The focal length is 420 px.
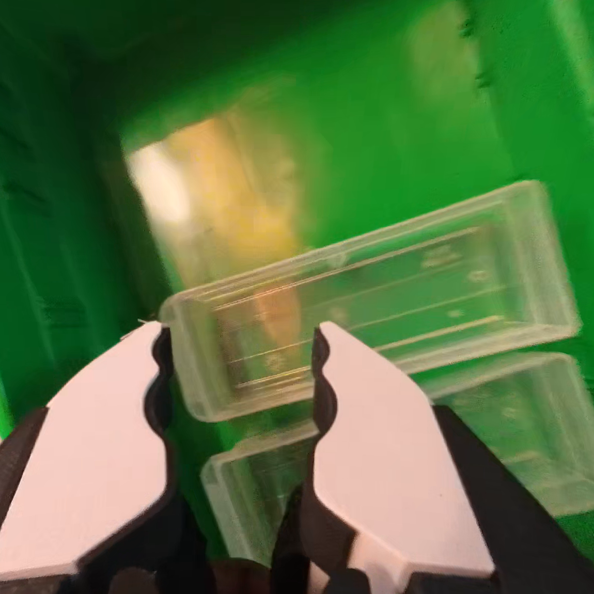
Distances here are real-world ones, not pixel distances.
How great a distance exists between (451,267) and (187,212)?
0.13 m

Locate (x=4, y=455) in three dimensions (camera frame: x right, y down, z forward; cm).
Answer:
(-5.6, 3.0, 6.9)

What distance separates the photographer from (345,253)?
0.20 meters

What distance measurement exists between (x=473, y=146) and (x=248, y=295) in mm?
120

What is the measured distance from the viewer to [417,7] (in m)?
0.22

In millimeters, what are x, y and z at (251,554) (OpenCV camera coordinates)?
(-20, 112, 164)

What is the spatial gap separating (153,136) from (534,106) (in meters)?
0.17

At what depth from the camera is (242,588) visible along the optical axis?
0.15m

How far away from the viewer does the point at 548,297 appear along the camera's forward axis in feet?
0.56

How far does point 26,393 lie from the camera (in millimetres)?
118

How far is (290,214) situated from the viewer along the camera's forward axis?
0.21 meters

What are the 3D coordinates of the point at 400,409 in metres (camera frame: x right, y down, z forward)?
(0.022, 0.025, 0.091)

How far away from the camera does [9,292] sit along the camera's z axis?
0.13 metres

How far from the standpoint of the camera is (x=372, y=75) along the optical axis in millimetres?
215

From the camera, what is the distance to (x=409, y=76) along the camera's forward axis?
0.21 metres

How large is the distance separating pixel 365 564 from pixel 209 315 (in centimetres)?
15.1
